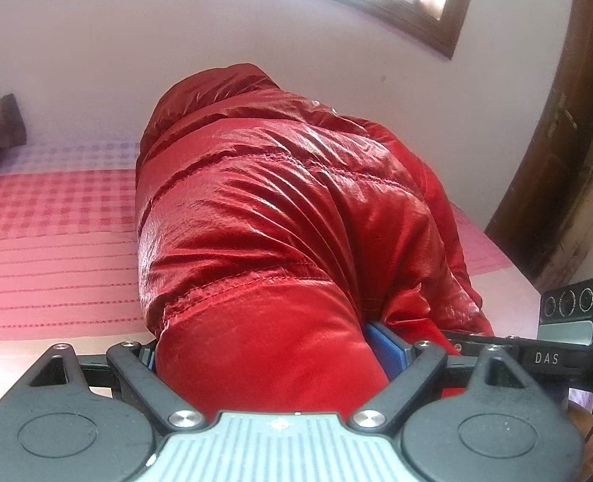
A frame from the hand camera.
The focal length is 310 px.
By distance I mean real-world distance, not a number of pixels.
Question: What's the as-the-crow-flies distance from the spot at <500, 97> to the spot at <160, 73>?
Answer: about 80.9 centimeters

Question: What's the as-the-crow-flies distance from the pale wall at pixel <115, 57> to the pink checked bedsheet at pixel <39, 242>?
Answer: about 29.9 centimeters

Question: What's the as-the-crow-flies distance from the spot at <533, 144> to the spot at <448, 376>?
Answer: about 110.0 centimeters

